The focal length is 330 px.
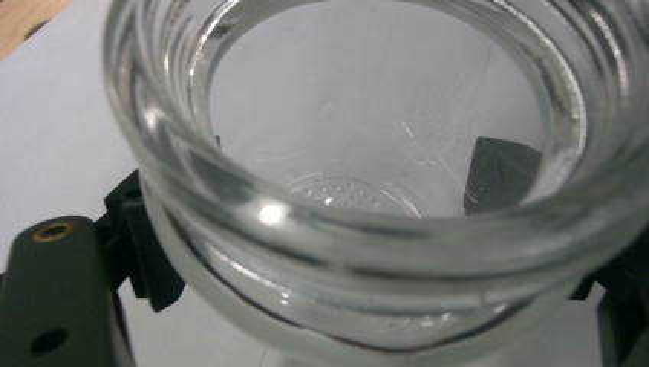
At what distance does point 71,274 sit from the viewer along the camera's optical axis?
6.1 cm

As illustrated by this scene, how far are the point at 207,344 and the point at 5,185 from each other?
0.182 meters

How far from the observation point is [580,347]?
181 millimetres

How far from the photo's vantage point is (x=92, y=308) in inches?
2.14

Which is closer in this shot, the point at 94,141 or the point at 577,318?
the point at 577,318

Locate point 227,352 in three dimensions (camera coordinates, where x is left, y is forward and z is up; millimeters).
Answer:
(52, 178, -91)

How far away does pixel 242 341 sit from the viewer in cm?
18.0

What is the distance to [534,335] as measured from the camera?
7.23 inches

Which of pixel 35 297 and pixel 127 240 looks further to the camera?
pixel 127 240

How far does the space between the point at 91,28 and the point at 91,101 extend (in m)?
0.092

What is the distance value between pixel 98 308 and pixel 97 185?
208 millimetres

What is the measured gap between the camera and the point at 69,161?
9.21 inches

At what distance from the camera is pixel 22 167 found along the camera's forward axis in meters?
0.231

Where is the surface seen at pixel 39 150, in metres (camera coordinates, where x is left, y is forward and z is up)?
(0.206, 0.238, 0.024)

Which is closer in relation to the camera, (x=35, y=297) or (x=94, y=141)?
(x=35, y=297)

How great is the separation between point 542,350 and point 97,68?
0.377 m

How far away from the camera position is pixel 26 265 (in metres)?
0.062
